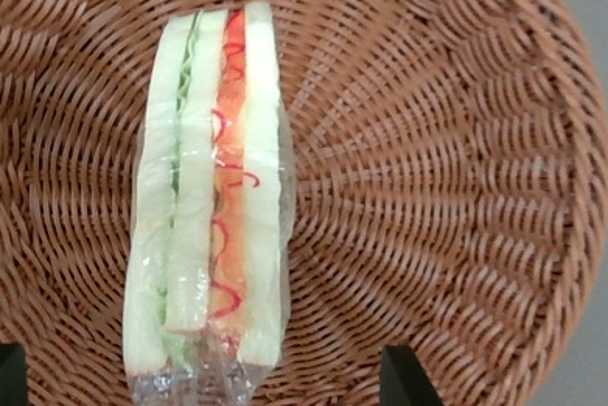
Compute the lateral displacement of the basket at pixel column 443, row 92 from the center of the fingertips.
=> 4.0 inches right.
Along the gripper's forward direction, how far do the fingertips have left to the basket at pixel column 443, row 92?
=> Roughly 4.9 inches.
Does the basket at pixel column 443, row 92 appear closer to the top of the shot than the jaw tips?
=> Yes.
